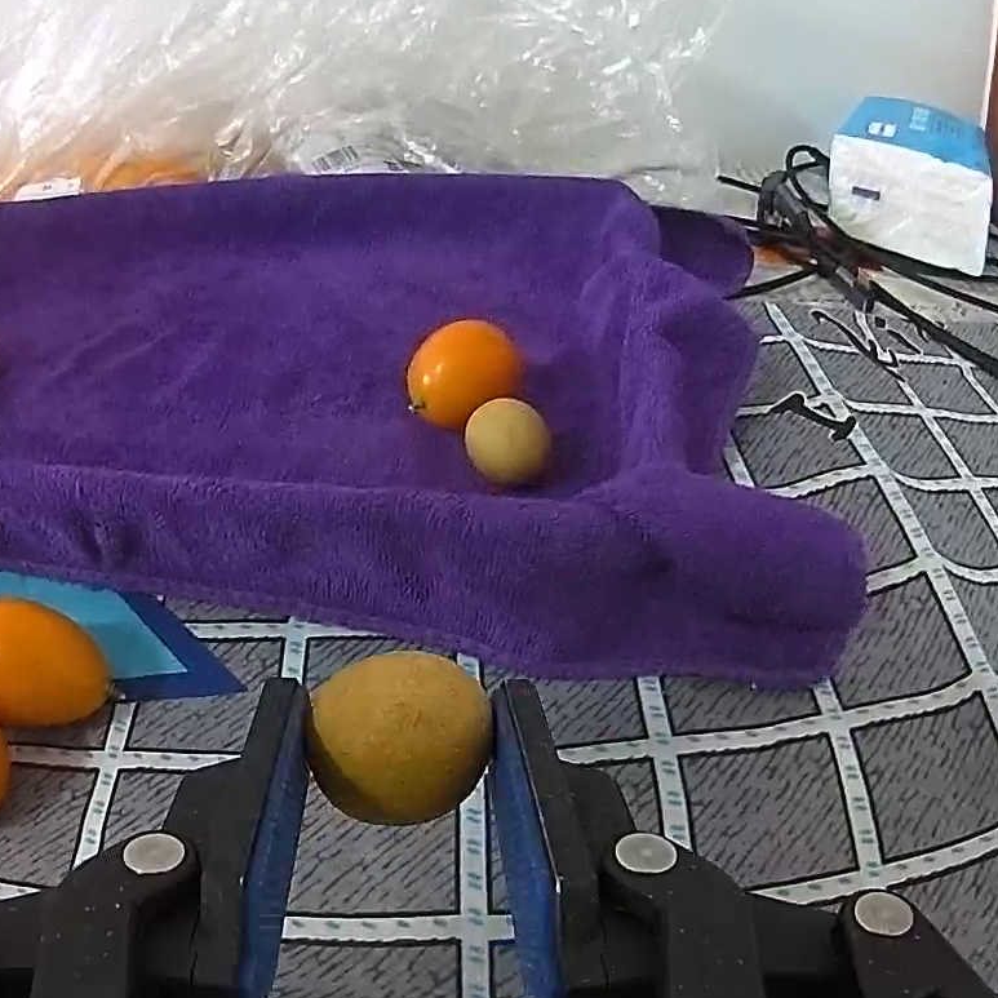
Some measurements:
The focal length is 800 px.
Q1. Is the width of the small yellow fruit near (508, 439) over 2 in?
a: Yes
b: No
A1. b

Q2. To put the small yellow fruit near (508, 439) where the purple towel near (256, 398) is, should it go right or left in the photo?
a: right
b: left
A2. b

Q3. Across the image, toward the orange near (465, 372), which way does the purple towel near (256, 398) need to go? Left or right?
a: right
b: left
A3. a

Q4. What depth direction, closer to the camera or farther from it, takes the yellow-green round fruit near (400, 753) to the small yellow fruit near (508, 439)?
a: closer
b: farther
A4. b

Q5. i want the orange near (465, 372) where the yellow-green round fruit near (400, 753) is. how far left/right, up/down and forward/back in camera terms?
a: left: 0.8 in, up: 2.8 in and back: 5.2 in
b: left: 0.8 in, down: 2.8 in and back: 5.2 in
A5. b

Q6. Taking the yellow-green round fruit near (400, 753) as the reference, is the purple towel near (256, 398) closer or farther from the camera's point of view?
a: closer
b: farther
A6. b

Q7. Against the yellow-green round fruit near (400, 753), is the purple towel near (256, 398) down or up in the picture?
a: down
b: up
A7. b

